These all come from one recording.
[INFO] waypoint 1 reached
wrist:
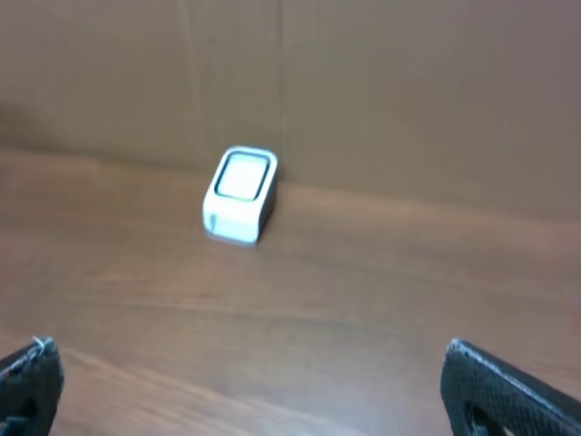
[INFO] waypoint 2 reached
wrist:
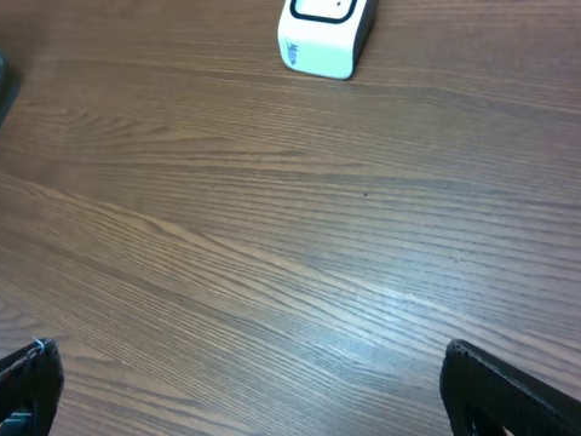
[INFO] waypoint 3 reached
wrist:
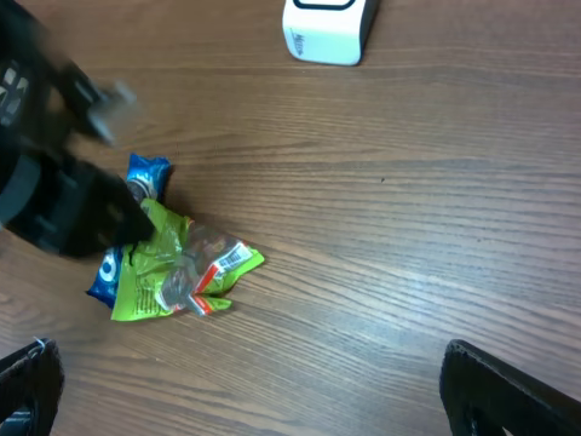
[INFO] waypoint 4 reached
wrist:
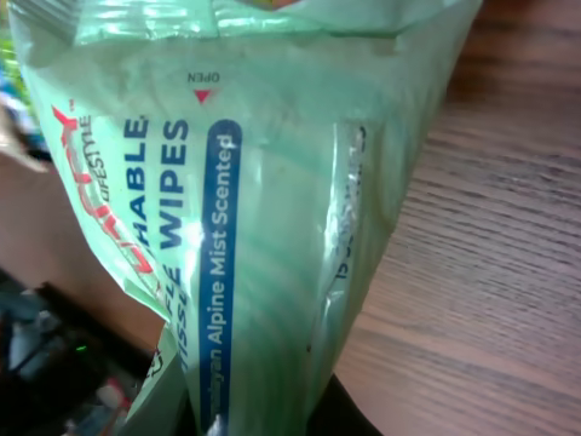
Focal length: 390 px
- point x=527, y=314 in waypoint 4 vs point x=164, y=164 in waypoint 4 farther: point x=527, y=314 in waypoint 4
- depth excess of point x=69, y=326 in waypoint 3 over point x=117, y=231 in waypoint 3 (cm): 18.4
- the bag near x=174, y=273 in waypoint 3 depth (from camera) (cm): 41.2
